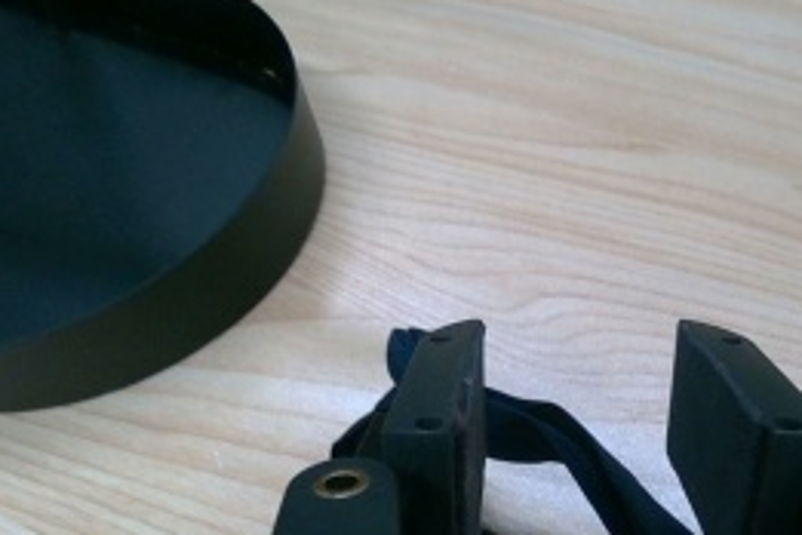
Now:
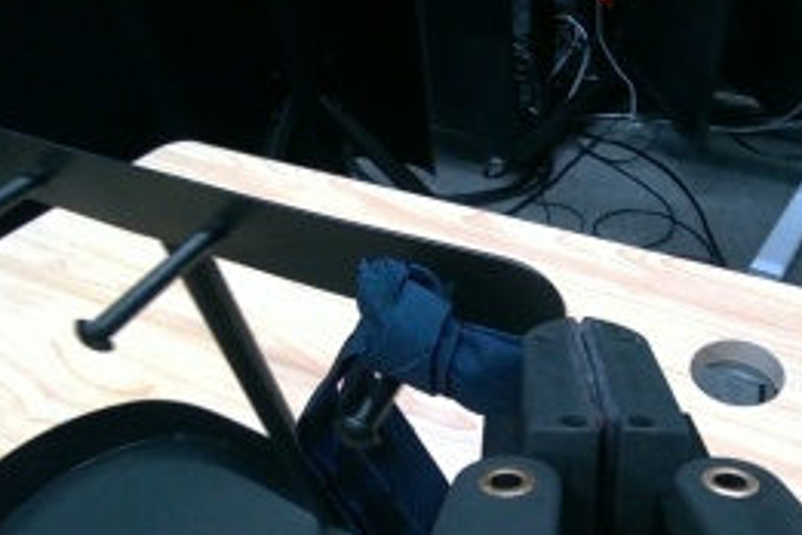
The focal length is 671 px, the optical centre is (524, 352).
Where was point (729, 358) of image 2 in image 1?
out of view
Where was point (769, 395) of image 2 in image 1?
out of view
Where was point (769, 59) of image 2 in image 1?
out of view
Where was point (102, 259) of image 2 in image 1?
out of view
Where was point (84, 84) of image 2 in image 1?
out of view
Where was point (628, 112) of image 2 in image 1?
out of view
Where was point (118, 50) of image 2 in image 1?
out of view
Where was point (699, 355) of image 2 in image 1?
out of view
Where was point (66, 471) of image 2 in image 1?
out of view
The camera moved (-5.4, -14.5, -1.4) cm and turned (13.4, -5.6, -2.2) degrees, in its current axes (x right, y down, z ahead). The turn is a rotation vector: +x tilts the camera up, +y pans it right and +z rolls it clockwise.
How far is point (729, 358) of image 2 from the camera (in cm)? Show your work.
Same point in image 1: out of view, so can't triangulate
Estimated depth ≈ 38.2 cm
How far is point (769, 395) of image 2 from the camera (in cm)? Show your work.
Same point in image 1: out of view, so can't triangulate
Estimated depth ≈ 35.7 cm
